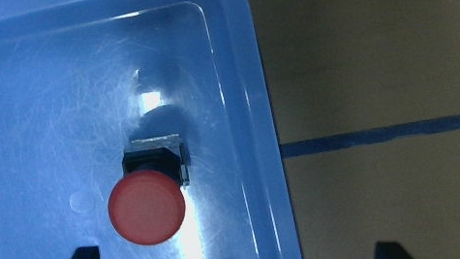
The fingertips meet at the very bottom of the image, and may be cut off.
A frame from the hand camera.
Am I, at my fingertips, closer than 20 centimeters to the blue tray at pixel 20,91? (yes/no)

yes

